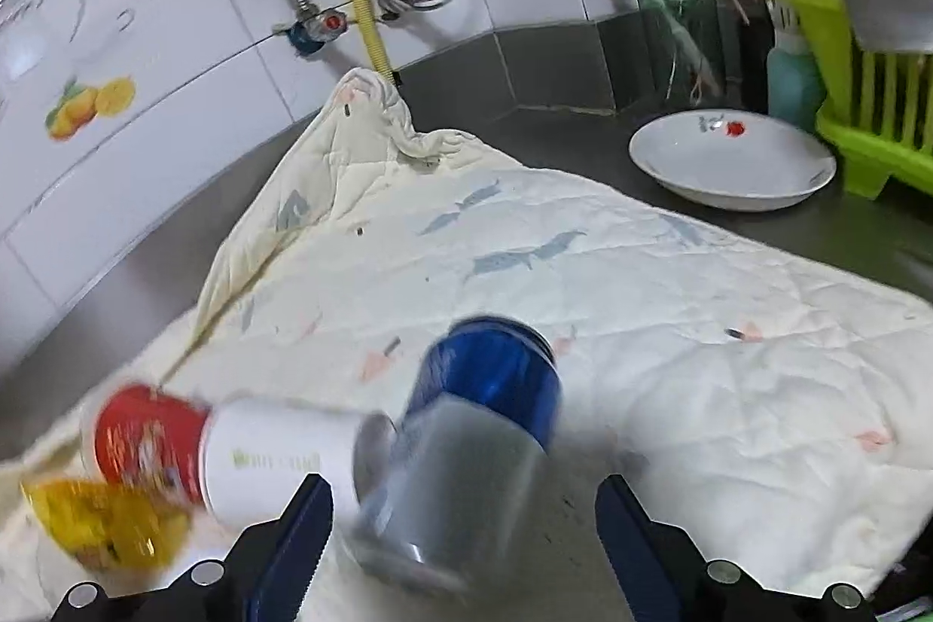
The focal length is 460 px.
How wide must the gripper open to fit around the blue can located at x=437, y=525? Spell it out.
=> Five centimetres
How much distance lies between the paper cup located at x=262, y=447 and the blue can located at x=437, y=525, point to point? Spell it out.
=> Ten centimetres
between the paper cup located at x=262, y=447 and the blue can located at x=437, y=525 which is further from camera
=> The paper cup
